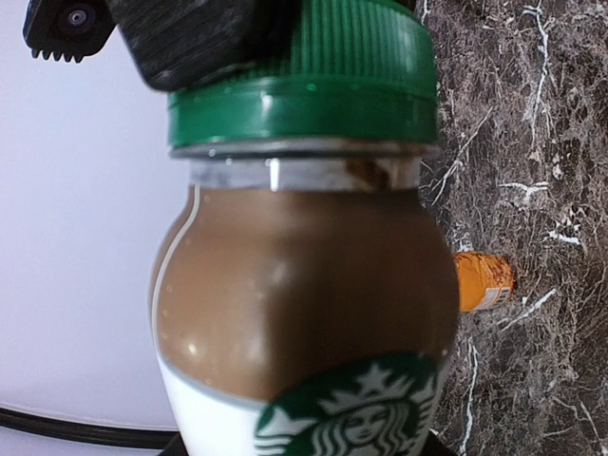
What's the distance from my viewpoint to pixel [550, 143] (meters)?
0.273 meters or so.
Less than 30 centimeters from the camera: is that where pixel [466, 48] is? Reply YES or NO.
NO
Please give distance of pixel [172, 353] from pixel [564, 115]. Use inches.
That's roughly 15.6 inches.
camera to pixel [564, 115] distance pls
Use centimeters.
Depth: 25.2 centimeters.
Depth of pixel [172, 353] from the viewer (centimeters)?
The depth is 5.2 centimeters.
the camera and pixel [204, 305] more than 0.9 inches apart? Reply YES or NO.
YES
